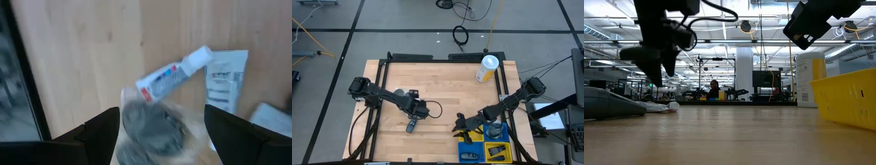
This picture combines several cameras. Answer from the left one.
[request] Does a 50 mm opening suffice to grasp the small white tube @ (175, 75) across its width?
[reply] yes
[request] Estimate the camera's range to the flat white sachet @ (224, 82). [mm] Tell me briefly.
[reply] That's 133 mm.
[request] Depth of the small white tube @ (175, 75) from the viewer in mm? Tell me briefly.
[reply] 154 mm.
